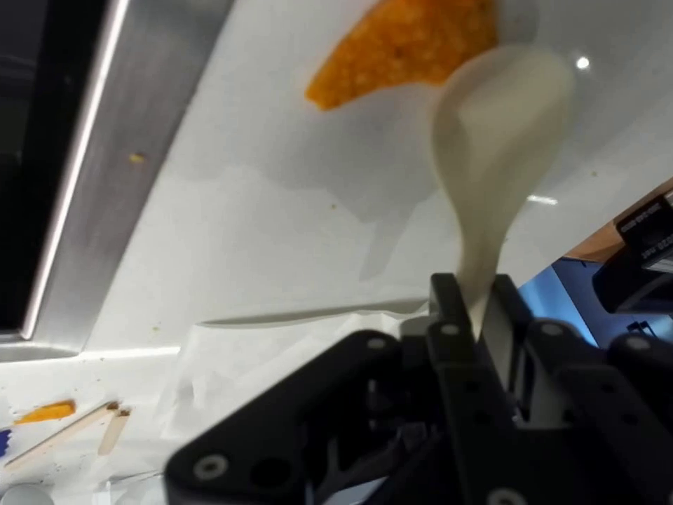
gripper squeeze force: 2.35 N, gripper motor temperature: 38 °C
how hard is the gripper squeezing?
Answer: the gripper is squeezing with 2.35 N of force.
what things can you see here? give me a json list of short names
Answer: ["spoon", "gripper", "orange chip-like piece", "white paper", "metal-edged dark panel", "thin wooden sticks", "white surface"]
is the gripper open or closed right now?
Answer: closed, holding something
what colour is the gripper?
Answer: the gripper is black.
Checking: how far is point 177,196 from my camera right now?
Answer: 5.3 inches.
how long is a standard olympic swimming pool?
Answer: 50 metres
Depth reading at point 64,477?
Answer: 12.2 inches.
